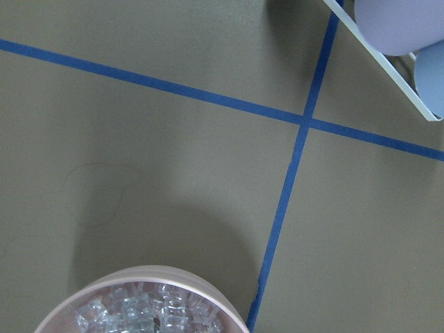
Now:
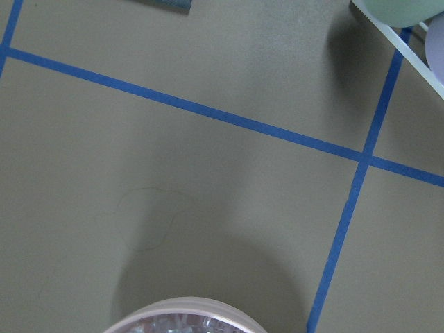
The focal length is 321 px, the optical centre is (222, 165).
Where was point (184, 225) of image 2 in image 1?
[134, 198]
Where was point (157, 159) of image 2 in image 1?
[100, 134]
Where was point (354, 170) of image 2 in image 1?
[295, 133]
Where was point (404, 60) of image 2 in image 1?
[339, 21]
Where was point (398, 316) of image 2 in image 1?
[339, 264]
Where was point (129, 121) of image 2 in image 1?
[66, 95]
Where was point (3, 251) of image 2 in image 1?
out of view
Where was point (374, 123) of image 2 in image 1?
[313, 87]
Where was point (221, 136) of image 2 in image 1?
[165, 106]
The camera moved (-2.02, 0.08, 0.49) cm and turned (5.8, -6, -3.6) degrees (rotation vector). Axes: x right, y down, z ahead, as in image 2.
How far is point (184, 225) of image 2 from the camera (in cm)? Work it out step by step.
Same point in image 1: (134, 198)
Lens distortion: small
With the camera's turn undone = (134, 198) rotated by (-5.8, 6, 3.6) degrees = (165, 226)
Parallax in x = 165 − 184 = -19 px
Pixels from centre = 165 − 222 = -57 px
Depth = (focal length × move right − pixels from centre × move ahead) / parallax = (321 × (-2.02) − (-57) × 0.49) / (-19) = (-648.42 − (-27.93)) / (-19) = -620.49 / (-19) = 32.7 cm
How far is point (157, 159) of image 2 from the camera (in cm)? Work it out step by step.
Same point in image 1: (100, 134)
Lens distortion: small
With the camera's turn undone = (100, 134) rotated by (-5.8, 6, 3.6) degrees = (139, 161)
Parallax in x = 139 − 157 = -18 px
Pixels from centre = 139 − 222 = -83 px
Depth = (focal length × move right − pixels from centre × move ahead) / parallax = (321 × (-2.02) − (-83) × 0.49) / (-18) = (-648.42 − (-40.67)) / (-18) = -607.75 / (-18) = 33.8 cm
